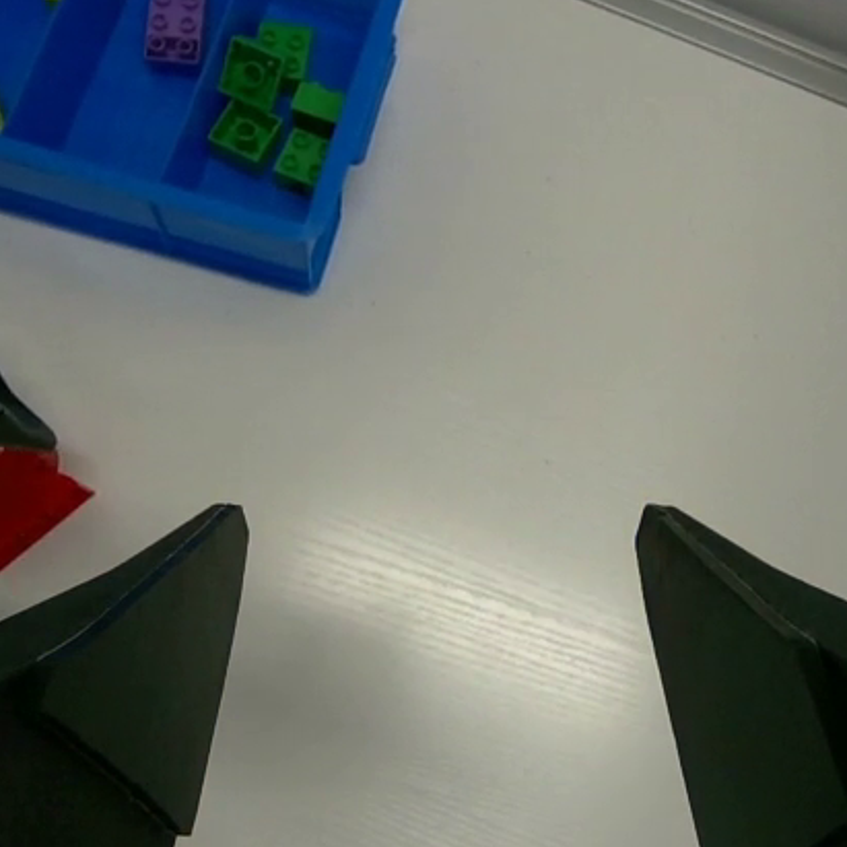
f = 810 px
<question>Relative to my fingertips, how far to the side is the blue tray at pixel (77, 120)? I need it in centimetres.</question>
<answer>21.7 centimeters to the left.</answer>
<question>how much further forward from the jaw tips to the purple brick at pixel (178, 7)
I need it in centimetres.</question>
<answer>About 41.2 centimeters.</answer>
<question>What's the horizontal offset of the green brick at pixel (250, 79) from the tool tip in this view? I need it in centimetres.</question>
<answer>11.2 centimeters to the left.</answer>
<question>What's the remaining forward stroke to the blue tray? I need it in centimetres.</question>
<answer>About 35.7 centimeters.</answer>
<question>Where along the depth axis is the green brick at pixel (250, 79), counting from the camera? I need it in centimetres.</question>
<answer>About 46.6 centimeters.</answer>
